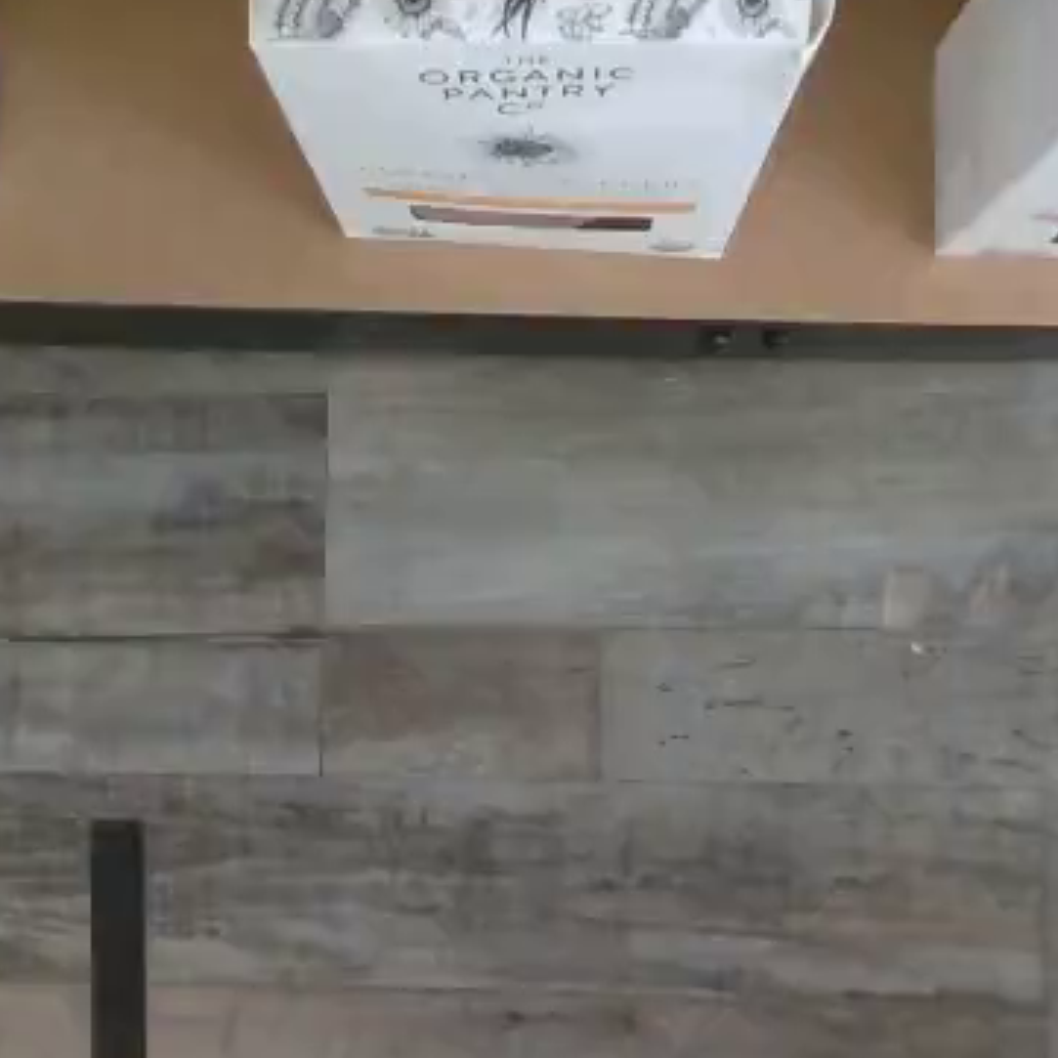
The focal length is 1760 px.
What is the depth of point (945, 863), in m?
0.605
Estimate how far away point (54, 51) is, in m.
0.562
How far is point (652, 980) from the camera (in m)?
0.607
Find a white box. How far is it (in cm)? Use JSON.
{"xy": [534, 33], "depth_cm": 37.3}
